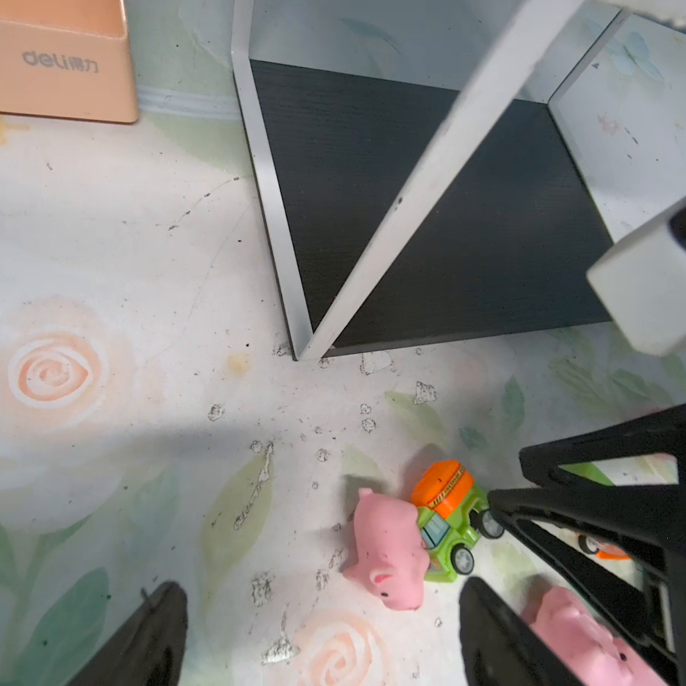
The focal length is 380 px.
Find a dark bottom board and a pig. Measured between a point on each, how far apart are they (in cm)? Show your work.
Dark bottom board: pixel (488, 272), depth ≈ 25.3 cm
Pig: pixel (393, 558), depth ≈ 16.2 cm
Offset across the image ≈ 15.6 cm
Depth offset = 25.3 − 16.2 = 9.1 cm
Total distance = √(offset across the image² + depth offset²) = √(15.6² + 9.1²) = 18.1 cm
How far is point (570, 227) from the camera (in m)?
0.295
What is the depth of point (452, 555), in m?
0.181
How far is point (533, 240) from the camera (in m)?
0.277
